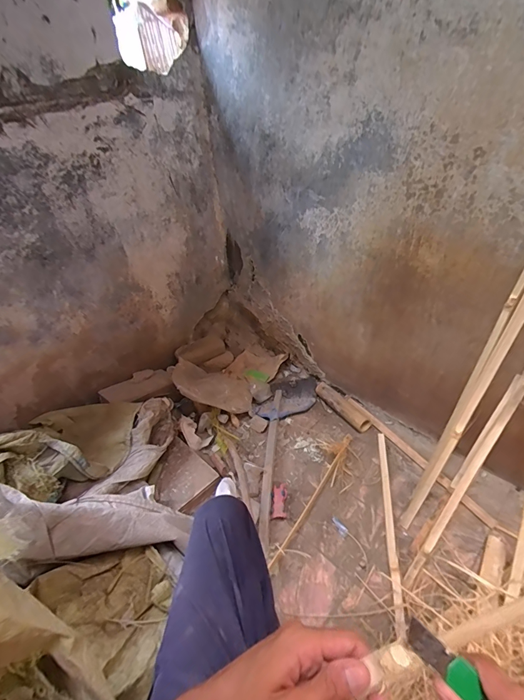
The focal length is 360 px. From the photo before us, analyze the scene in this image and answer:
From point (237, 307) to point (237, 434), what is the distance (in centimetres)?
60.9

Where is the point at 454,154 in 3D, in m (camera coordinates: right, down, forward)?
(0.423, -0.430, 0.790)

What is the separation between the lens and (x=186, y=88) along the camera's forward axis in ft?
3.773

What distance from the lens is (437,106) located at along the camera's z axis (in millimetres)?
769

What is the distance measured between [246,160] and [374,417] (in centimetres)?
98.8

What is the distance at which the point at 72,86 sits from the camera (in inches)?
37.12

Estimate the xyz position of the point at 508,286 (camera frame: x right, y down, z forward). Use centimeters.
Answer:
(56.9, -14.7, 83.1)

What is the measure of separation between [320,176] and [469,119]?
1.287ft

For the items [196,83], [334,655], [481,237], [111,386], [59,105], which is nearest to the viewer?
[334,655]

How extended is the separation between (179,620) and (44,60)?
124.6 cm

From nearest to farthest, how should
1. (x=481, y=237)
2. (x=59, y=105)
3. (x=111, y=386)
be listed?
(x=481, y=237)
(x=59, y=105)
(x=111, y=386)

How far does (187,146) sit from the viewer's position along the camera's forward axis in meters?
1.219

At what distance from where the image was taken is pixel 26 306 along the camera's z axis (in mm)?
1105

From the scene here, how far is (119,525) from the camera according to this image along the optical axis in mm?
818

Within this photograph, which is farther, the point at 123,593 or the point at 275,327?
the point at 275,327

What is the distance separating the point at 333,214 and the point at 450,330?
47.2cm

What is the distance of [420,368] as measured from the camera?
1.119 meters

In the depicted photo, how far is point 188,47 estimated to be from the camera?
1109 mm

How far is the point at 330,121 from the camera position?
94.0cm

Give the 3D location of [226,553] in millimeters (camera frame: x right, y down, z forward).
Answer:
(-66, 374, 661)

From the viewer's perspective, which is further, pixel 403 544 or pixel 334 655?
pixel 403 544

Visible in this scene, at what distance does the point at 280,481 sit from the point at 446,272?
773mm

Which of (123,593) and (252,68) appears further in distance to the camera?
(252,68)
